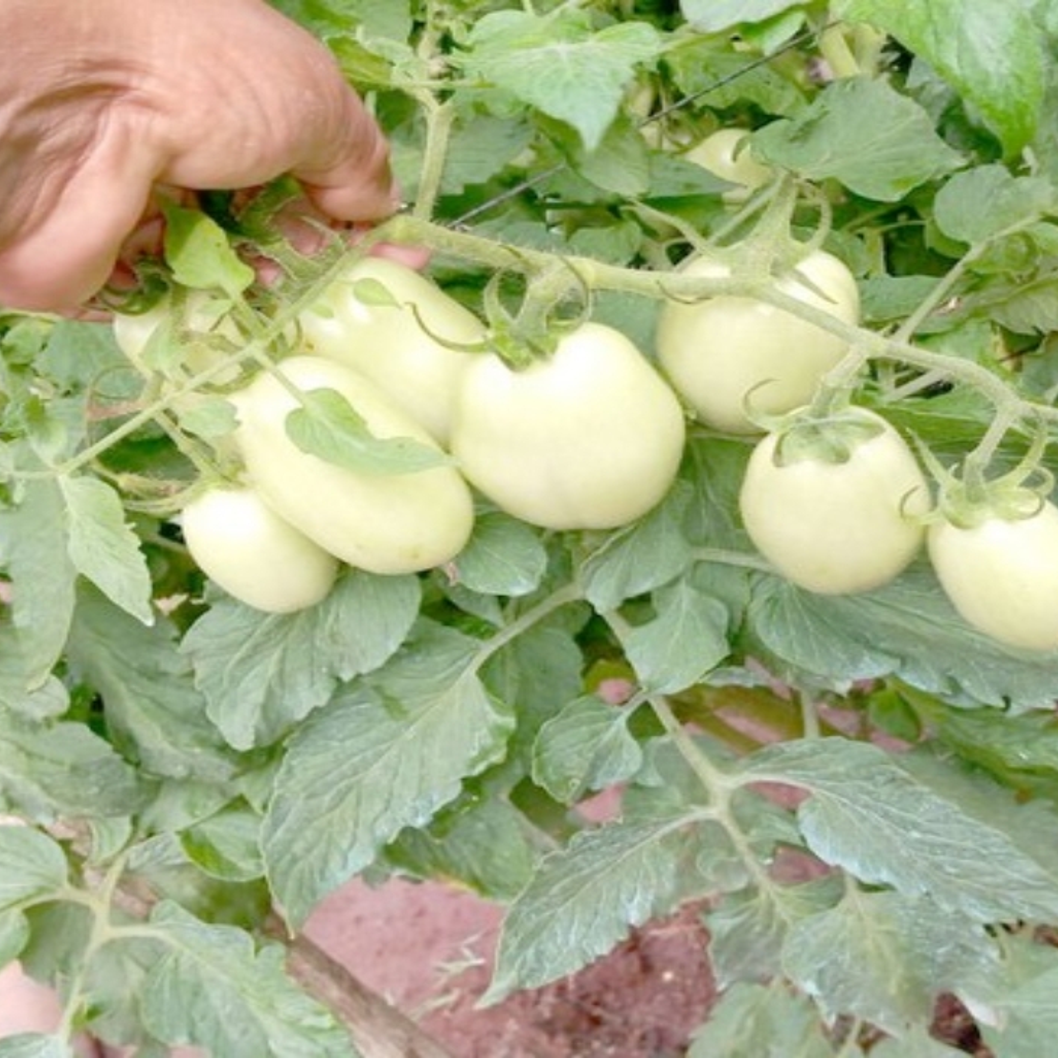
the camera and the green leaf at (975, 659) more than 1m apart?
No.
